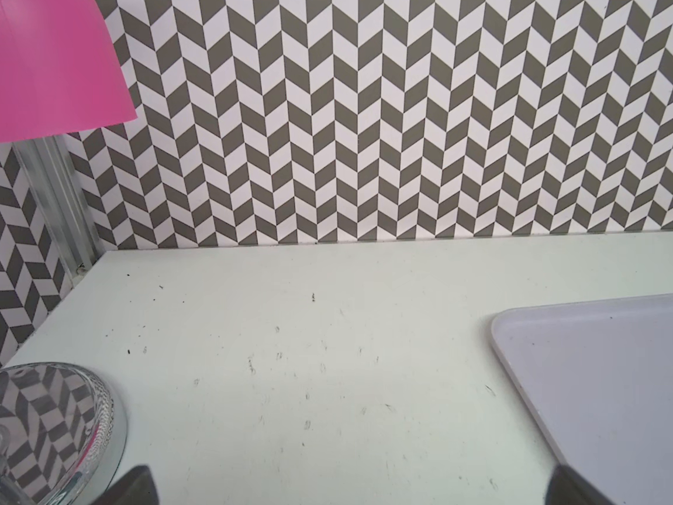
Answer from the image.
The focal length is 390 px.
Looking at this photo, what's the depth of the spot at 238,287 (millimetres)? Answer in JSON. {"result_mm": 397}
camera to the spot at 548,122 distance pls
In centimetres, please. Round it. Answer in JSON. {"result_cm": 46}
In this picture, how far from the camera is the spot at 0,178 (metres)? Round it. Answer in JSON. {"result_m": 0.38}
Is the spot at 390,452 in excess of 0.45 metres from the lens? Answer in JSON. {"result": false}
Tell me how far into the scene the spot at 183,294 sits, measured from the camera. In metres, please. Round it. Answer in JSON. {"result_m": 0.39}
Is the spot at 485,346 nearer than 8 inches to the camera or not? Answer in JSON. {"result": false}
